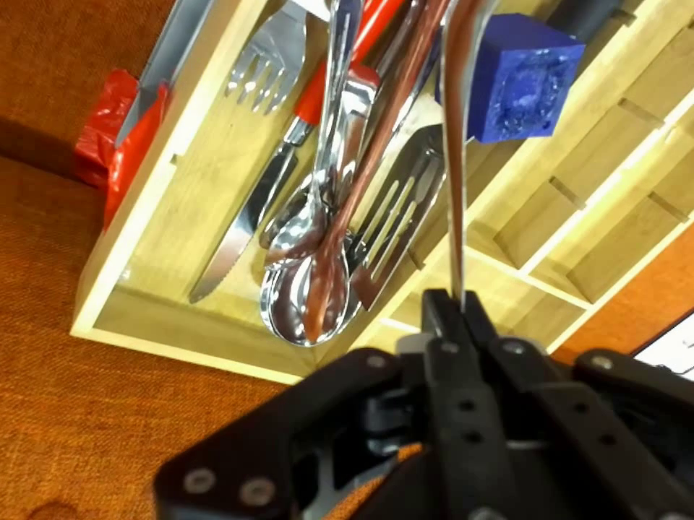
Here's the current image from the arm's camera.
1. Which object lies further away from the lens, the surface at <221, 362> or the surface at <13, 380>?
the surface at <221, 362>
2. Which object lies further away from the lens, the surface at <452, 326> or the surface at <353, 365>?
the surface at <452, 326>
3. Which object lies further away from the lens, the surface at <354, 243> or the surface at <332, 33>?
the surface at <354, 243>
